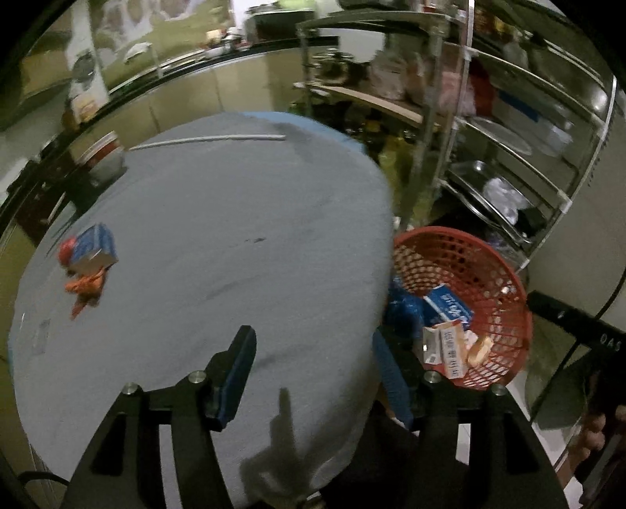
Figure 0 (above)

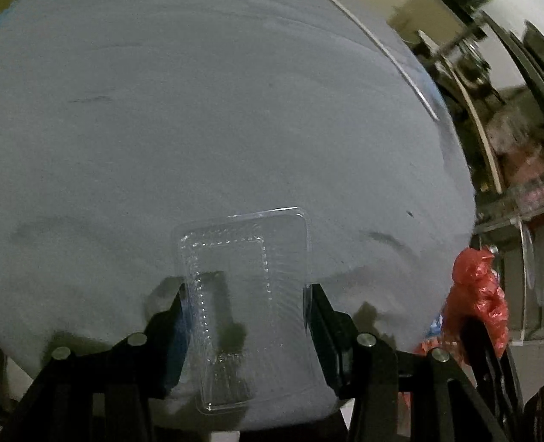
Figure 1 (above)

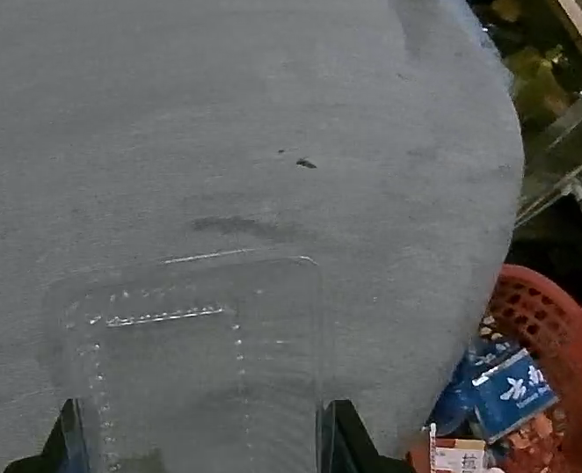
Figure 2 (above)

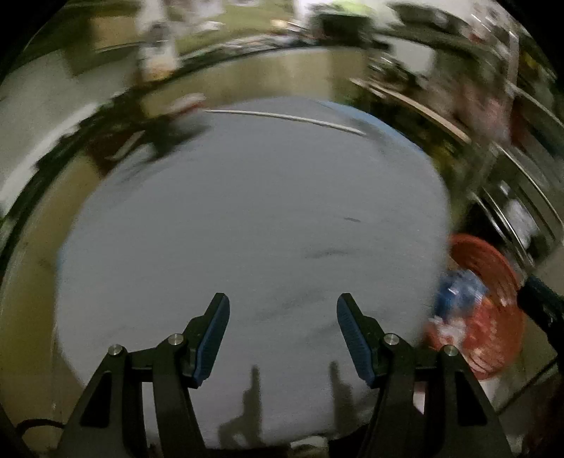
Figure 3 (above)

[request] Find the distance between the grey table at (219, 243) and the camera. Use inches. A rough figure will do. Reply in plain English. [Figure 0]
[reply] From where the picture was taken, the grey table at (219, 243) is about 10 in away.
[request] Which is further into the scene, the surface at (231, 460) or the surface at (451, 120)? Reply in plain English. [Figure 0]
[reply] Comparing the surface at (231, 460) with the surface at (451, 120), the object at greater depth is the surface at (451, 120).
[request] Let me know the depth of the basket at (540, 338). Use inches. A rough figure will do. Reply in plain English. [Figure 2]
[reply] The distance from the camera to the basket at (540, 338) is 17 in.
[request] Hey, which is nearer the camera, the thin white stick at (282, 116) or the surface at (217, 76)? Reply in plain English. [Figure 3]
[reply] Comparing the thin white stick at (282, 116) and the surface at (217, 76), the smaller distance from the camera belongs to the thin white stick at (282, 116).
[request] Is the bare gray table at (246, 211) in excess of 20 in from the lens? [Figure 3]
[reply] No
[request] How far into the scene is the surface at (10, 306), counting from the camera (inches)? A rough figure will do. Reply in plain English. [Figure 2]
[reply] The depth of the surface at (10, 306) is 8 in.
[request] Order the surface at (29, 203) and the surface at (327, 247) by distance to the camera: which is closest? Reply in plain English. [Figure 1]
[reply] Of the surface at (29, 203) and the surface at (327, 247), the camera is closer to the surface at (29, 203).
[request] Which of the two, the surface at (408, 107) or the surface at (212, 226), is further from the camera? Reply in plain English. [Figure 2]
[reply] From the camera's viewpoint, the farther of the surface at (408, 107) and the surface at (212, 226) is the surface at (408, 107).
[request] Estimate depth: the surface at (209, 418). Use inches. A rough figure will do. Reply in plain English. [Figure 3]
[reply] The z-distance from the camera to the surface at (209, 418) is 6 in.
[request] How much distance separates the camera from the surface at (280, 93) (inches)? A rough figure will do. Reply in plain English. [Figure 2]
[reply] In camera coordinates, the surface at (280, 93) has a depth of 12 in.
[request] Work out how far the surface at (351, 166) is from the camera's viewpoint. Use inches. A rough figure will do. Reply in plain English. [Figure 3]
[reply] In camera coordinates, the surface at (351, 166) has a depth of 13 in.
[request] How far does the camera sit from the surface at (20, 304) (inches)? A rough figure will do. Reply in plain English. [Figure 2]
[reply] The distance between the lens and the surface at (20, 304) is 8 in.
